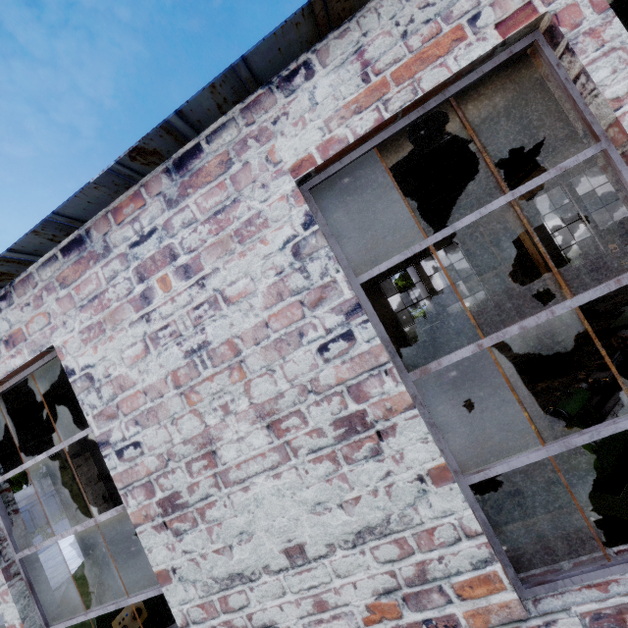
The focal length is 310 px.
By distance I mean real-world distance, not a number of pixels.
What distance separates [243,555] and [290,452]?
36.6 inches

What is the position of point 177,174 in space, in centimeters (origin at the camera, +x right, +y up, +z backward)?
(-106, 108, -242)

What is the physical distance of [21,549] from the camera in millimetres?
3227

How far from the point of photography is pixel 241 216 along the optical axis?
90.7 inches

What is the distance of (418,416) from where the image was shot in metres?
2.05

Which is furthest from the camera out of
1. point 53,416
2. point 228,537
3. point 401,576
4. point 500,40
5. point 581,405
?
point 53,416

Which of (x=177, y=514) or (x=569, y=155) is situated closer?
(x=177, y=514)

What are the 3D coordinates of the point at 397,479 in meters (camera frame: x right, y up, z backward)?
(0.56, -1.11, -2.10)

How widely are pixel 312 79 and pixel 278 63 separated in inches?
10.0

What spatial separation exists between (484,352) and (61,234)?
12059mm

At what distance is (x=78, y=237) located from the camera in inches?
105

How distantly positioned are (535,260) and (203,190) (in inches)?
438

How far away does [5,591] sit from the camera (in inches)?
120

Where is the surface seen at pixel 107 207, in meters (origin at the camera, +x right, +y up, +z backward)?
(-1.70, 0.88, -2.59)

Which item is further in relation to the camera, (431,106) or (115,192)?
(115,192)

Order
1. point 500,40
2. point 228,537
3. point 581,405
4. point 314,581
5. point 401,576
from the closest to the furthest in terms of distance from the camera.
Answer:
point 500,40 → point 401,576 → point 314,581 → point 228,537 → point 581,405

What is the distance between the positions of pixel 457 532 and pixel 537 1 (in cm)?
323

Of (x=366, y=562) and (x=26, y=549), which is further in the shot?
(x=26, y=549)

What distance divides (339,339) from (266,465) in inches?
43.4

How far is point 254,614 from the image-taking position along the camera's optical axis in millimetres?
2404

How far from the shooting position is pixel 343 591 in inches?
87.6

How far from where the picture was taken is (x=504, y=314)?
11688 millimetres

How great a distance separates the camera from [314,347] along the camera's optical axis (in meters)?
2.21
